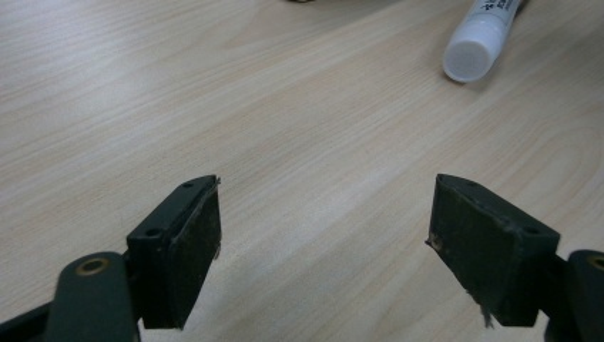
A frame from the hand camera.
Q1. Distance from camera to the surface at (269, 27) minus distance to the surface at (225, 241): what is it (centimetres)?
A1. Around 8.4 cm

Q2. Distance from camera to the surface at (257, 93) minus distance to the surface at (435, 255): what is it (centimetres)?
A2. Around 4.6 cm

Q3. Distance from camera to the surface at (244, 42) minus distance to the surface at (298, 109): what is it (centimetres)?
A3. Around 3.0 cm

